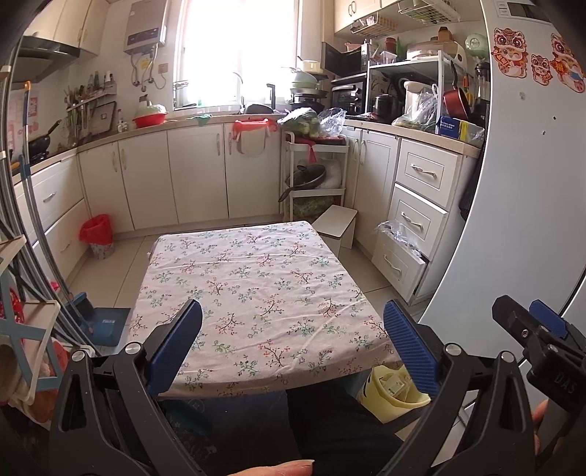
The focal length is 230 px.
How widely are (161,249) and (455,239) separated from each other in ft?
3.523

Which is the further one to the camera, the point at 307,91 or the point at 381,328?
the point at 307,91

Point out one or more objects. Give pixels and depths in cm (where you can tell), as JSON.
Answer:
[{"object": "yellow bin", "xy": [392, 395]}, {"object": "floral cloth", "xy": [253, 293], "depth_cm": 47.1}, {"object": "red-lined bin", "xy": [97, 236], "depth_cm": 107.6}, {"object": "blue dustpan", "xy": [104, 324]}]

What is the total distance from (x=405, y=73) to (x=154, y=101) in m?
1.889

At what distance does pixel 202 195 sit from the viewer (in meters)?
1.414

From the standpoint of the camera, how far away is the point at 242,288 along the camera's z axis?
0.482 metres

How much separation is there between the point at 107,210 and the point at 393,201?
1.812 m

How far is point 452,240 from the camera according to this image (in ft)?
2.471

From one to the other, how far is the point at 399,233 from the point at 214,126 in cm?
119.9

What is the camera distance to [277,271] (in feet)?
1.777

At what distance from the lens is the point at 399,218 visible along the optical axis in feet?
3.115

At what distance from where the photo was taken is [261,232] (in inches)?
27.36

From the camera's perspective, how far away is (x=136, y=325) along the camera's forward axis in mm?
350

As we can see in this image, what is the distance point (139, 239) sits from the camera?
1396mm

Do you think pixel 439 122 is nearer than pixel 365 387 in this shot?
No

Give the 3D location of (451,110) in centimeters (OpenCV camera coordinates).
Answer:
(71.3, -56.6, 69.1)

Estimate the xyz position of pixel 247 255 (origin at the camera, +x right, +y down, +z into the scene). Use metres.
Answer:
(-0.118, 0.046, 0.596)
